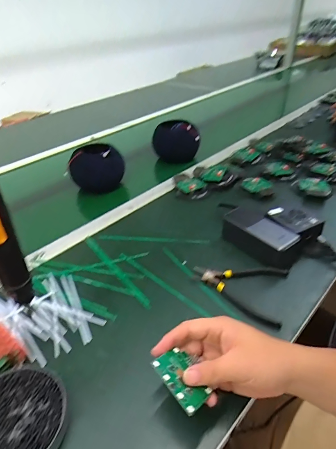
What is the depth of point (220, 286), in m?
0.481
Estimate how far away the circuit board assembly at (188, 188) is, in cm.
74.4
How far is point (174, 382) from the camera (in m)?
0.317
